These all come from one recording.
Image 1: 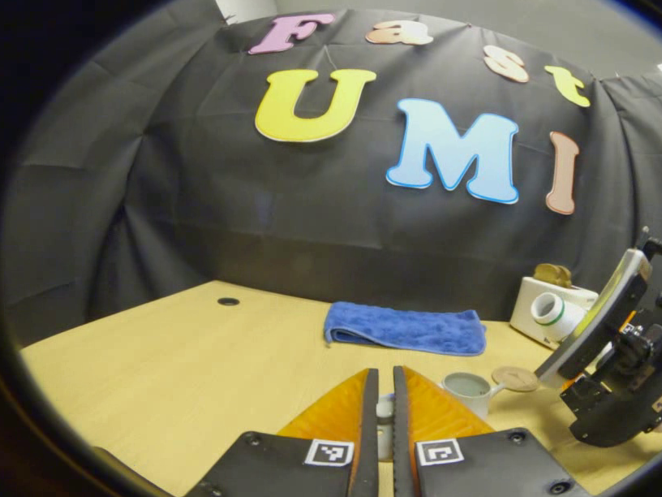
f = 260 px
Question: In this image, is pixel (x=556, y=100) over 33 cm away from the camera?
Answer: Yes.

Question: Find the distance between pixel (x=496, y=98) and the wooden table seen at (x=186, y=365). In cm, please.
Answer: 115.4 cm.

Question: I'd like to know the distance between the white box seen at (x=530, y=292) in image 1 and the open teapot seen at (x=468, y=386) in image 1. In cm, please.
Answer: 49.1 cm.

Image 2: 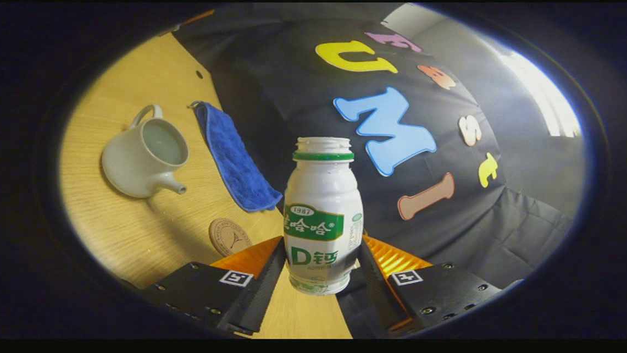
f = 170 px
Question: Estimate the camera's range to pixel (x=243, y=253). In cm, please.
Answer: 10.4 cm.

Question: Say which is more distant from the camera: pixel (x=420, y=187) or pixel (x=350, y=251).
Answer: Pixel (x=420, y=187).

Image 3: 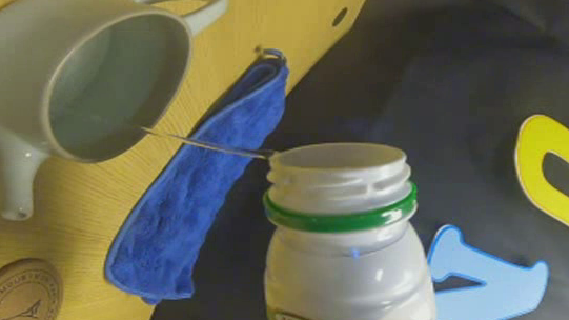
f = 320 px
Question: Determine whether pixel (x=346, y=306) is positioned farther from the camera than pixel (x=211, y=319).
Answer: No.

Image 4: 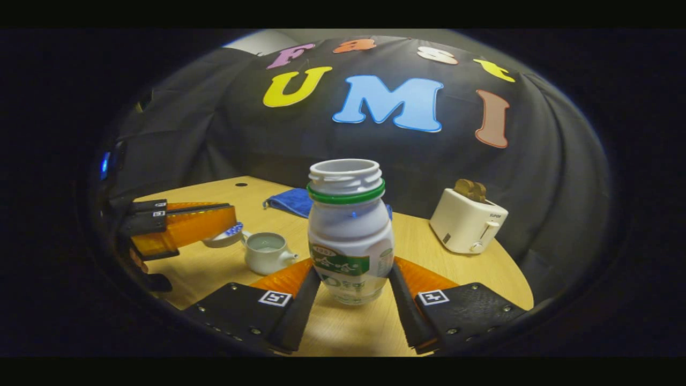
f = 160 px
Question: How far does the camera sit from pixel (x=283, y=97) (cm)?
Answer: 45.0 cm.

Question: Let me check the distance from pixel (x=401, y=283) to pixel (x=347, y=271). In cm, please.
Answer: 4.0 cm.

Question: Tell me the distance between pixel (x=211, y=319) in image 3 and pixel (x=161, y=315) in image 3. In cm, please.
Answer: 9.2 cm.

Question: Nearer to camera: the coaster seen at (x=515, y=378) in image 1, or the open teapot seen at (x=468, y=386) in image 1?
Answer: The open teapot.

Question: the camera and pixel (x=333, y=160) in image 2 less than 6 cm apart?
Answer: No.

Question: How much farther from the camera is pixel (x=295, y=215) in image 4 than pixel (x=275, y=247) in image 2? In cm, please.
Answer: 30.9 cm.

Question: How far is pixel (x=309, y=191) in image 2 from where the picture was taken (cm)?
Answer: 9.9 cm.

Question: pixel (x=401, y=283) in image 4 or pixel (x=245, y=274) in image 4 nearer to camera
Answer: Pixel (x=401, y=283) in image 4.

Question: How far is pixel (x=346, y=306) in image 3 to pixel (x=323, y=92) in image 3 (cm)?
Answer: 51.8 cm.

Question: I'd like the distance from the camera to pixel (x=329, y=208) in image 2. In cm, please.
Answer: 9.7 cm.

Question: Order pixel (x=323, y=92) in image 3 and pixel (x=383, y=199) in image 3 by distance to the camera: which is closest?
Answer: Pixel (x=383, y=199) in image 3.

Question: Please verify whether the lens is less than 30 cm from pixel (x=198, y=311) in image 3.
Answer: No.

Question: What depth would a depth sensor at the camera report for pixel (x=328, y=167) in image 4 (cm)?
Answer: 10.6 cm.

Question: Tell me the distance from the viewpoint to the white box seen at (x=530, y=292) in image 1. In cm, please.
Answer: 54.6 cm.

